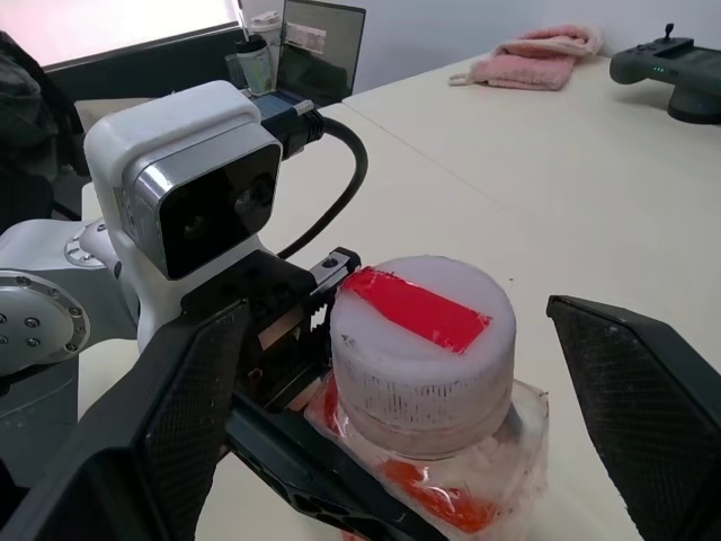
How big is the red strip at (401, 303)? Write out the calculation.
True size ≈ 3.1 cm
Edge pixels: (346, 279), (476, 336)
Size in pixels = sqrt((476 - 346)^2 + (336 - 279)^2) = 142 px
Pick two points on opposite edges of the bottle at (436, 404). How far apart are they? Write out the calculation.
True size ≈ 5.6 cm
Edge pixels: (410, 508), (471, 268)
Size in pixels = sqrt((471 - 410)^2 + (508 - 268)^2) = 248 px
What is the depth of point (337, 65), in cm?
93.1
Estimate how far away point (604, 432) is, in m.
0.08
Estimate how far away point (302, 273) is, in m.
0.15
